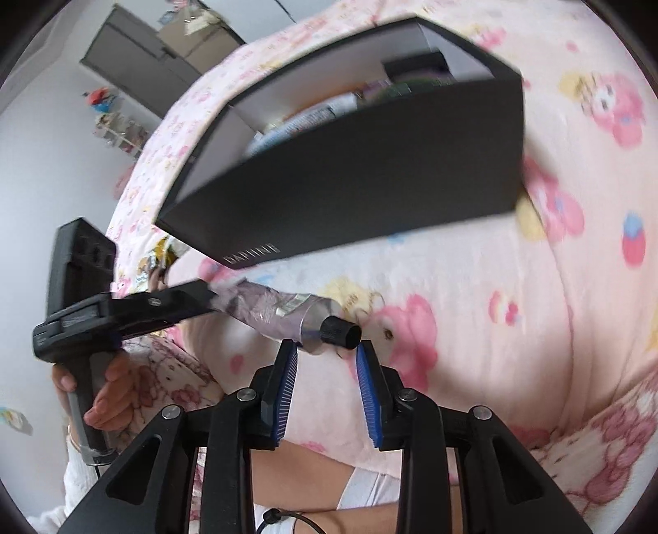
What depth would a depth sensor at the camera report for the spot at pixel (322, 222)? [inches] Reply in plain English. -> The camera's distance to the spot at pixel (322, 222) comes out to 7.1 inches.
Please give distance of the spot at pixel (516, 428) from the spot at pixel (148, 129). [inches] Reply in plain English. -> Straight-line distance, the spot at pixel (516, 428) to the spot at pixel (148, 129): 127.9 inches.
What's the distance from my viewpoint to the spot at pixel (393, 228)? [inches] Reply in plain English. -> Judging by eye, the spot at pixel (393, 228) is 7.0 inches from the camera.
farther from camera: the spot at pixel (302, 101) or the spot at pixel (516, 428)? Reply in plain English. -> From the camera's viewpoint, the farther of the spot at pixel (302, 101) and the spot at pixel (516, 428) is the spot at pixel (302, 101).
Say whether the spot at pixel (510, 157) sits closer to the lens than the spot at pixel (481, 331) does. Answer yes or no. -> Yes
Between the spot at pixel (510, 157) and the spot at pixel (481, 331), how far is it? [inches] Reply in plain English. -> A string stretched from the spot at pixel (481, 331) to the spot at pixel (510, 157) would measure 4.2 inches.
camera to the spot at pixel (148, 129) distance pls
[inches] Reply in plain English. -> The z-distance from the camera to the spot at pixel (148, 129) is 74.9 inches.
